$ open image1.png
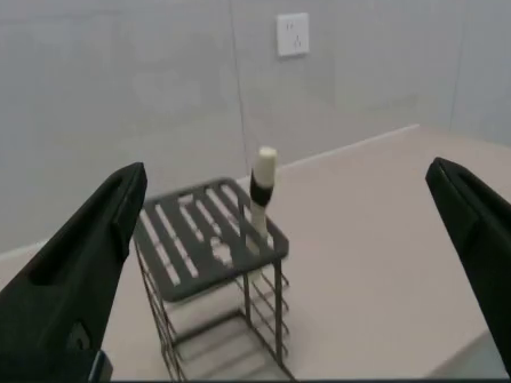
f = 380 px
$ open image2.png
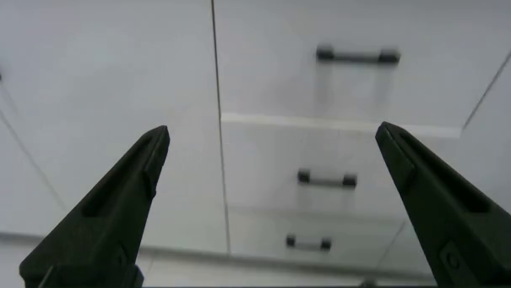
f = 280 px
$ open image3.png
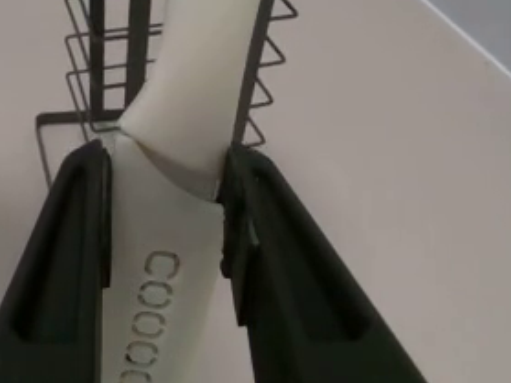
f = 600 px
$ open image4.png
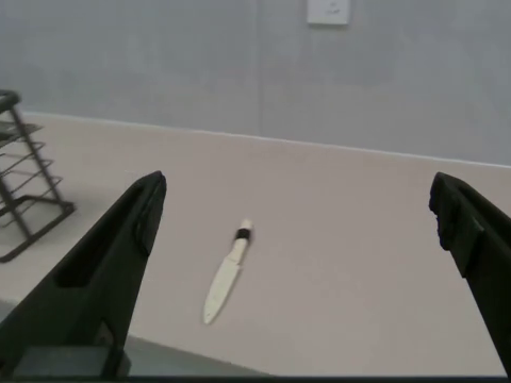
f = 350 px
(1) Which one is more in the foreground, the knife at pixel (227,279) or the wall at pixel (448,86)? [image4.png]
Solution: knife
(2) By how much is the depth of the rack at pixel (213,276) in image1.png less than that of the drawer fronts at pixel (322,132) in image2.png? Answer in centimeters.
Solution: 15.4
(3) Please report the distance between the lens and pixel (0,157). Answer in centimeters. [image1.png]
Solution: 63.9
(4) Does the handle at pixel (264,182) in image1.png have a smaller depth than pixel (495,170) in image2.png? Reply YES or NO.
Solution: YES
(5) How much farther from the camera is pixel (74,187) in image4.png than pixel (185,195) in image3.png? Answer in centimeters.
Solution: 54.5
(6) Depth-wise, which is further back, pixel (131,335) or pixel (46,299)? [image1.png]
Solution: pixel (131,335)
